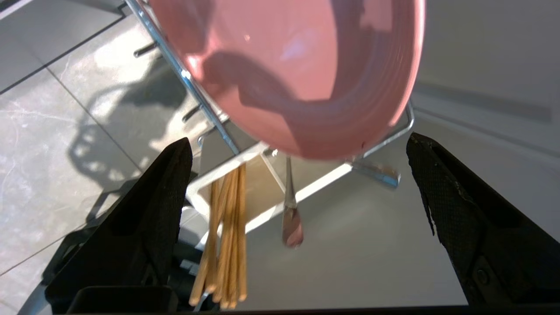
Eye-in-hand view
Looking through the camera, pixel (x=22, y=295) is about eighty-five centimetres away.
The image puts pixel (x=74, y=227) at a depth of seventy-eight centimetres.
The distance of pixel (x=22, y=295) from pixel (x=74, y=227) is about thirty centimetres.
